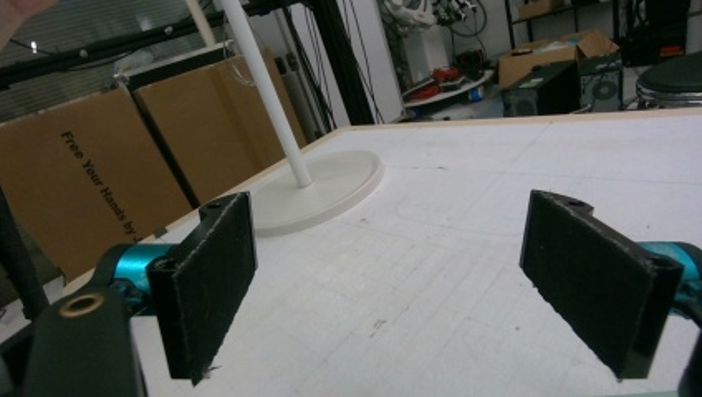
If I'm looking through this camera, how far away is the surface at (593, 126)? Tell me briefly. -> The distance from the camera to the surface at (593, 126) is 15in.
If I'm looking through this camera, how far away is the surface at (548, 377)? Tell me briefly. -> The distance from the camera to the surface at (548, 377) is 7in.
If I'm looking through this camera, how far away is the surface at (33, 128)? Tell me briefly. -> The distance from the camera to the surface at (33, 128) is 59in.
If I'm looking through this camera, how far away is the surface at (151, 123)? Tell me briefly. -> The distance from the camera to the surface at (151, 123) is 71in.
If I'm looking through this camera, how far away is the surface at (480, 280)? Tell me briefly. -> The distance from the camera to the surface at (480, 280) is 9in.
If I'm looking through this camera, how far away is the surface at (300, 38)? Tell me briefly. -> The distance from the camera to the surface at (300, 38) is 60in.
